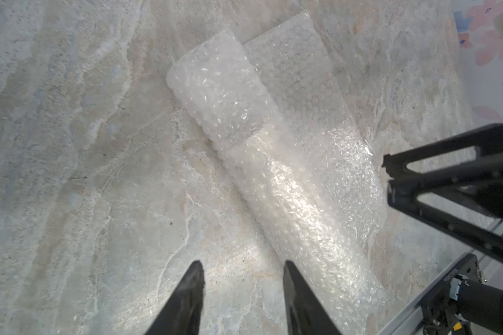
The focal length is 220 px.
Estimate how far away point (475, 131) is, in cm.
16.6
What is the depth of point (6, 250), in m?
0.153
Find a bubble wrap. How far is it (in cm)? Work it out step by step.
Position in the image: (288, 56)
Edge pixels: (274, 28), (376, 231)
Span in the image = √((376 - 274)² + (231 - 28)²) = 227 px
True span ≈ 30.0 cm
Depth = focal length × true span / span in the image = 220 × 30.0 / 227 = 29.1 cm
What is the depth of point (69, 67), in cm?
17.7
